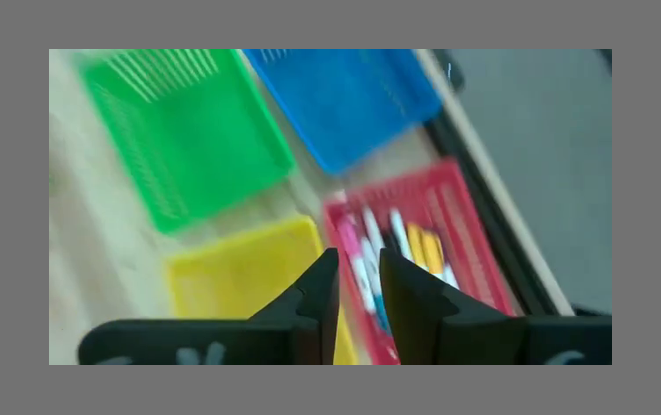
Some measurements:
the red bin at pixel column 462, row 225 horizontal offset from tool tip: Right 10.9 cm
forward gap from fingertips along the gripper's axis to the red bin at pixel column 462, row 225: 14.1 cm
